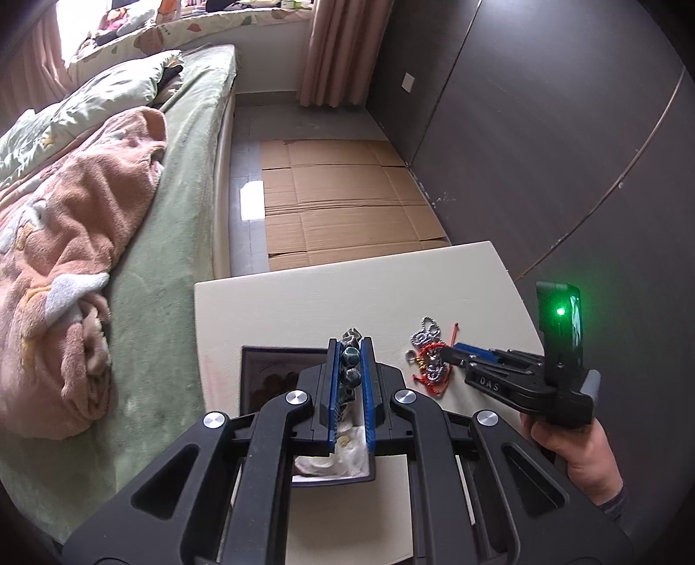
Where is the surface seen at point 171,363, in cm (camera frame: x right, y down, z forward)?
(-18.5, 8.9, 22.6)

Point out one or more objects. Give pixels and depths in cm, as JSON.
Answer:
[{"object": "black box", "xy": [277, 360], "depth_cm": 22.1}]

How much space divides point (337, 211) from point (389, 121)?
0.736 metres

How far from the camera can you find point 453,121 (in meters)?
0.845

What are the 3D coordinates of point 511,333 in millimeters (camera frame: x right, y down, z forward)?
(231, 77, 322)

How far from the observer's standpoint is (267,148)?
44.00 inches

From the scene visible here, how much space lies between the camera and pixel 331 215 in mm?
971

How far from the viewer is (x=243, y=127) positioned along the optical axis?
1.181 metres

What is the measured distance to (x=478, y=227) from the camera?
2.804ft

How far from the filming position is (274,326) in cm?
27.3

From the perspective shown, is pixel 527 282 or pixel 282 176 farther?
pixel 282 176

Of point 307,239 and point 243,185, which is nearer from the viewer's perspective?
point 307,239

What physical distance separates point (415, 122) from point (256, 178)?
76.5cm

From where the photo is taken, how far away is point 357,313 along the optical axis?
301 mm

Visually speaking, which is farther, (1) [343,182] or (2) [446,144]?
(1) [343,182]

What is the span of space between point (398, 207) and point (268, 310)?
0.899 m

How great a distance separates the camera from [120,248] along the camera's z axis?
0.258 m

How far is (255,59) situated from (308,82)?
0.356 m
